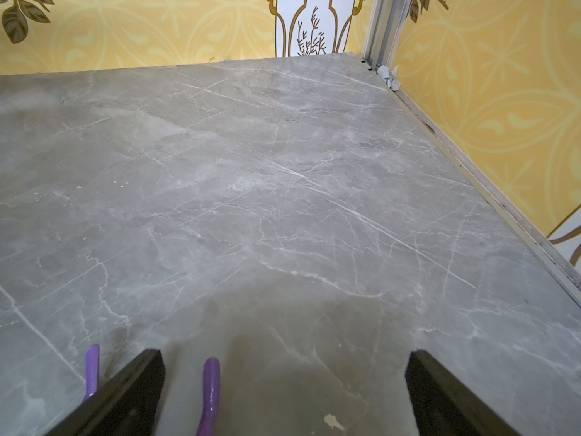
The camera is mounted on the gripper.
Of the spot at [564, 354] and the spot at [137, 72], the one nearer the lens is the spot at [564, 354].
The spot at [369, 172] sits 25.8 centimetres from the camera.
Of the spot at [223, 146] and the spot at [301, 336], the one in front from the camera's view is the spot at [301, 336].
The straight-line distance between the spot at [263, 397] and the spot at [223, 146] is 21.1 centimetres.
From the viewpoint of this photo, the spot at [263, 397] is 14.0 centimetres away.
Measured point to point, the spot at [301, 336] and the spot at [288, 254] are 5.4 centimetres apart.
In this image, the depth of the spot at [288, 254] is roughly 19.5 centimetres.
